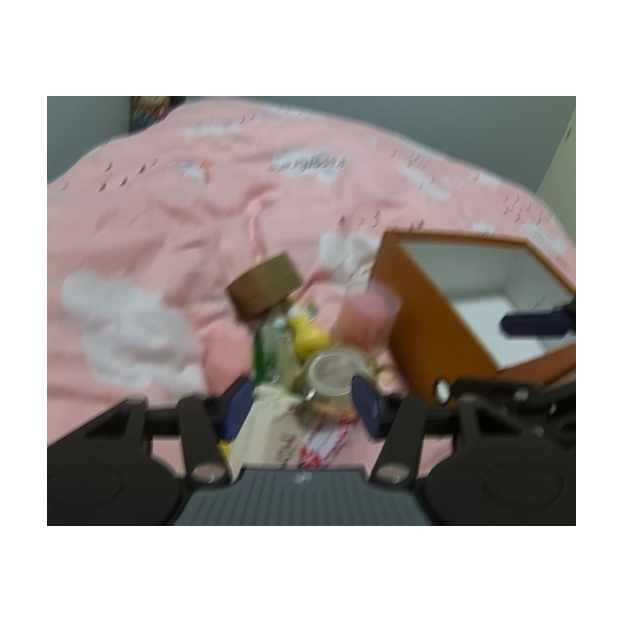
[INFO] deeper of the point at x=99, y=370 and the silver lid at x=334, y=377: the silver lid at x=334, y=377
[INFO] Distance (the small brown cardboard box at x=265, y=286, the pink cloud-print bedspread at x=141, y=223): 15.3 cm
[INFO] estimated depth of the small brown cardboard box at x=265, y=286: 31.1 cm
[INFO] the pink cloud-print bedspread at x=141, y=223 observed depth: 28.9 cm
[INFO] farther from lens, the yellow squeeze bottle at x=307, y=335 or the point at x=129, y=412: the yellow squeeze bottle at x=307, y=335
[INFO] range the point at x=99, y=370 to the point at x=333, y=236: 33.4 cm
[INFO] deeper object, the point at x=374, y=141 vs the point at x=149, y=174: the point at x=374, y=141
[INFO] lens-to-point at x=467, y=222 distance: 73.3 cm
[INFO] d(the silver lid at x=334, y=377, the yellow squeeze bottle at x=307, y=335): 5.7 cm
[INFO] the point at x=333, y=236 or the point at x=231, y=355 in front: the point at x=231, y=355
